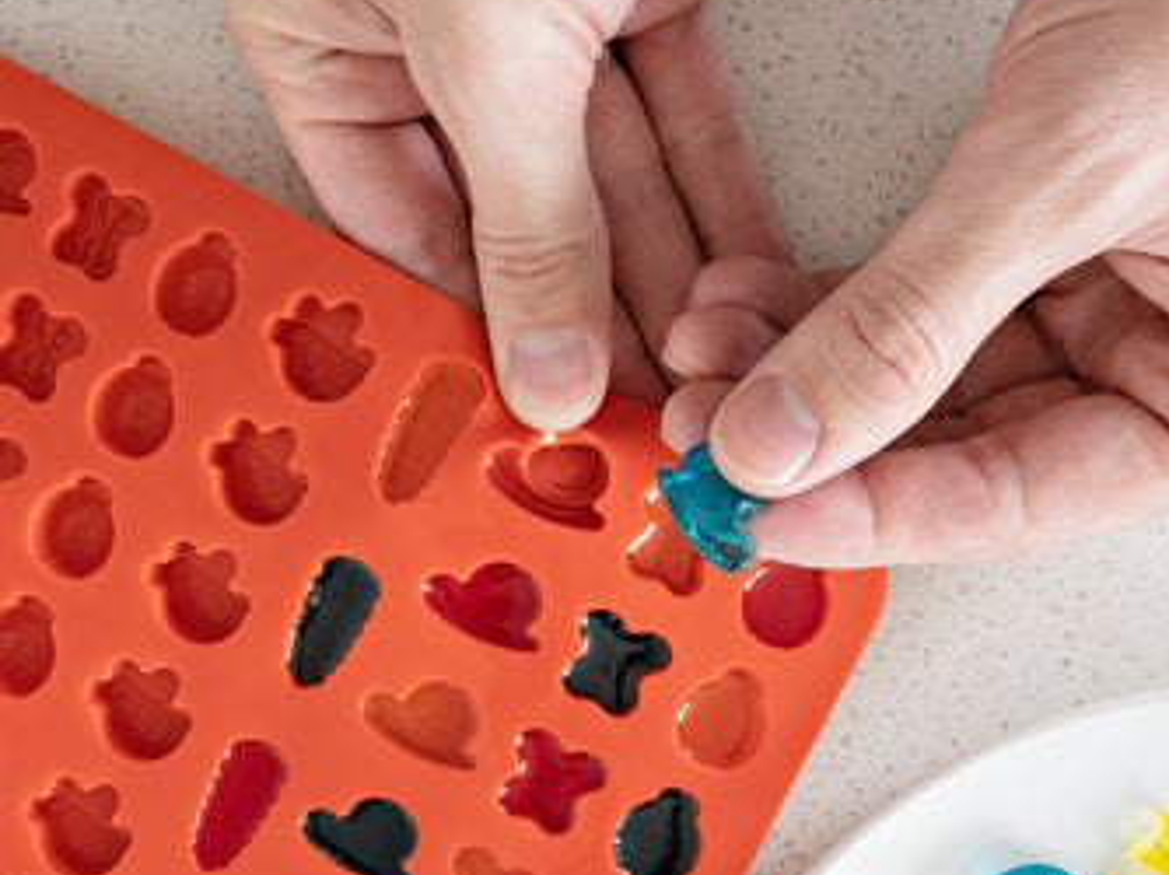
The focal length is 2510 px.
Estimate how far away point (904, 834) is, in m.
0.418
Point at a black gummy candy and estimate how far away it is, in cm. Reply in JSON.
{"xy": [330, 617], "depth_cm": 40.7}
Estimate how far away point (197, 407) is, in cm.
40.5
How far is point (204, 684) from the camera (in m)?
0.406
